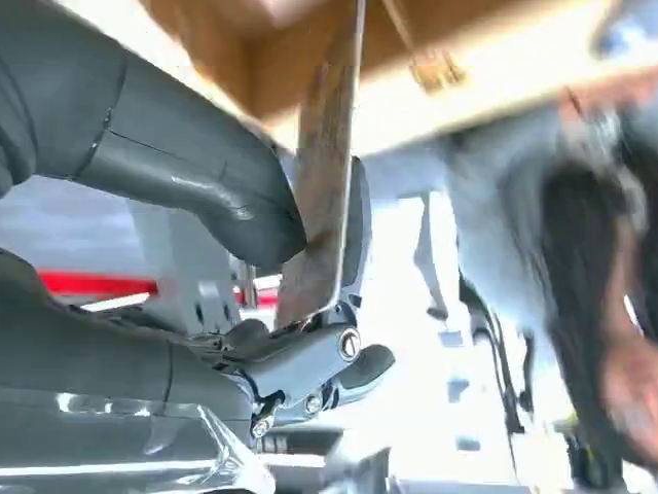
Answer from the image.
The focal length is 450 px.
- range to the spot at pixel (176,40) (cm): 20.9
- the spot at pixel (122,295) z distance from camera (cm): 107.0
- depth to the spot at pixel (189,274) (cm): 110.6
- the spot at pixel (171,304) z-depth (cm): 108.6
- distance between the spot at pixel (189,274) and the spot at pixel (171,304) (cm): 8.6
